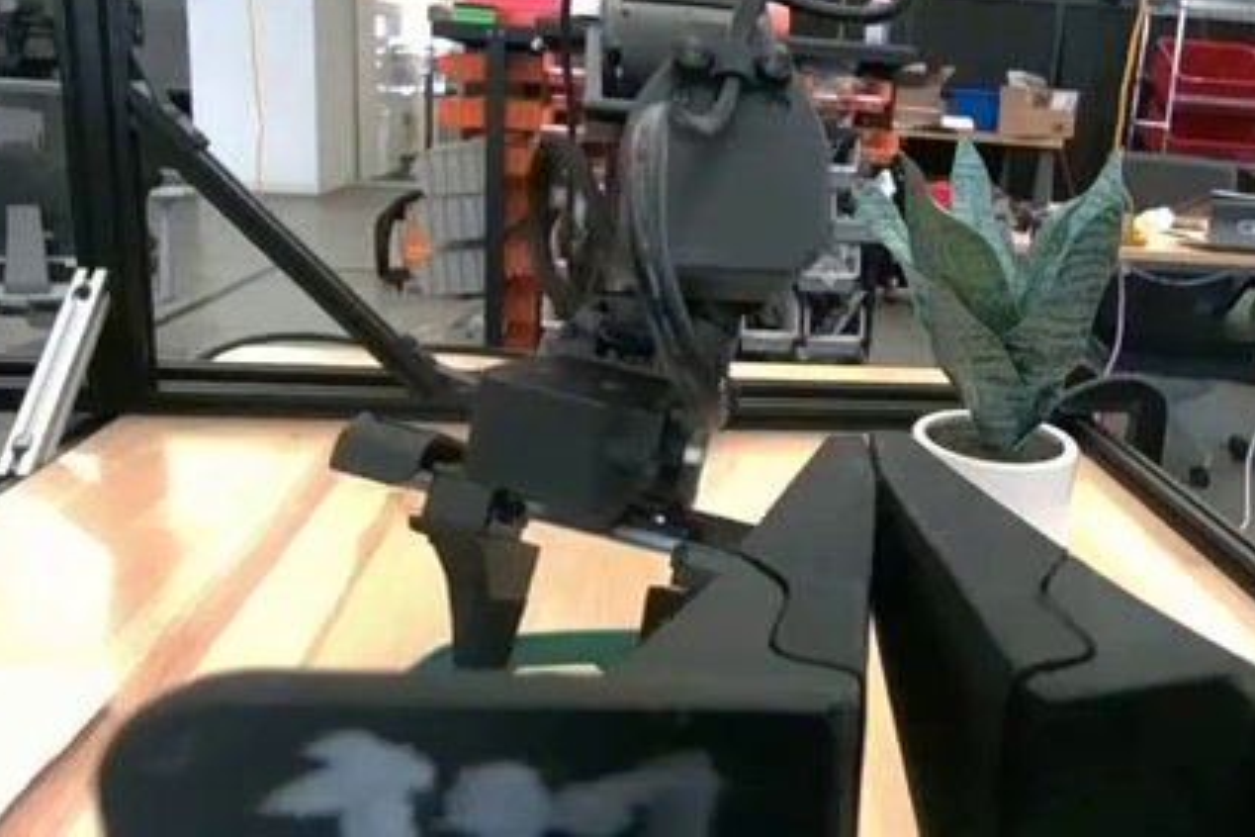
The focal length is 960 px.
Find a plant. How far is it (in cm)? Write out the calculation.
Location: (1007, 307)
Opposite edges: (924, 324), (1121, 220)
Apparent size = √((1121 - 924)² + (324 - 220)²) = 223 px
Physical size ≈ 11.3 cm
Depth = focal length × physical size / apparent size = 960 × 11.3 / 223 = 48.6 cm
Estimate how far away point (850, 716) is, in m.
0.04
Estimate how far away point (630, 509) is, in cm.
31.9
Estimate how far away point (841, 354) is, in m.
2.44
